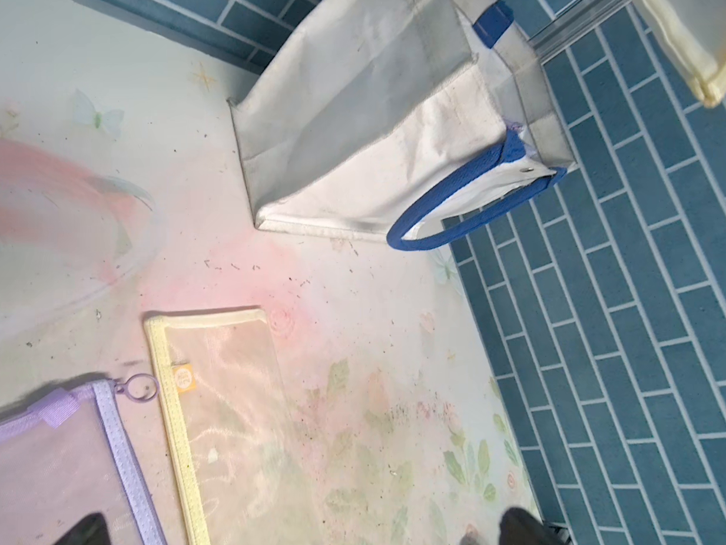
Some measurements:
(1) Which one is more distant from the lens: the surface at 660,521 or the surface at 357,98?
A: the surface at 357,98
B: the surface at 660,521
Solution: B: the surface at 660,521
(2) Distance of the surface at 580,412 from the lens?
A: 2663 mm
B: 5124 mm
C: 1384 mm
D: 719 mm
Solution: D: 719 mm
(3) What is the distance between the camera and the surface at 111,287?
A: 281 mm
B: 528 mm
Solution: A: 281 mm
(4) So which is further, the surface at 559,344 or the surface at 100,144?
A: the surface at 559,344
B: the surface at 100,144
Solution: A: the surface at 559,344
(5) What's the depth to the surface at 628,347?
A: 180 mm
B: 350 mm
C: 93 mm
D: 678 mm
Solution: D: 678 mm
